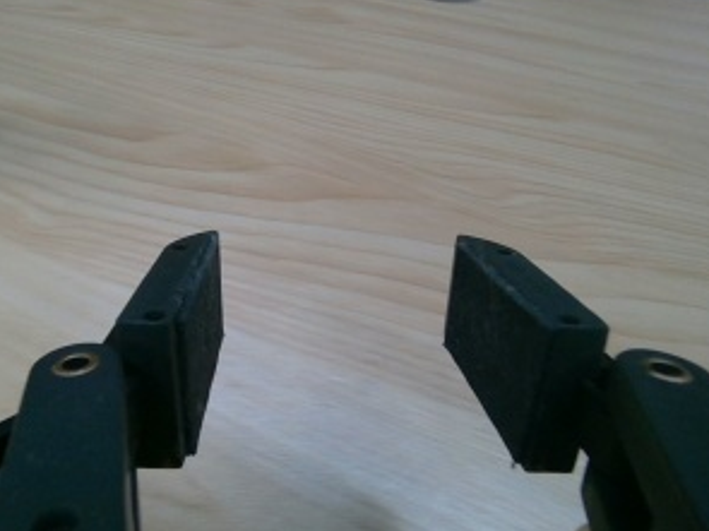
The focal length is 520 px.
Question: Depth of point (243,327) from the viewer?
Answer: 17.0 centimeters

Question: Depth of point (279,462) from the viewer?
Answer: 14.2 centimeters

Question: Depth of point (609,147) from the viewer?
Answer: 27.0 centimeters

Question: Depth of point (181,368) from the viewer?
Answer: 7.2 centimeters

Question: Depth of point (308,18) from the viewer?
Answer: 33.9 centimeters

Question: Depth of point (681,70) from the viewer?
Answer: 33.9 centimeters

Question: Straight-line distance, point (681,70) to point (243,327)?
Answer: 32.1 centimeters

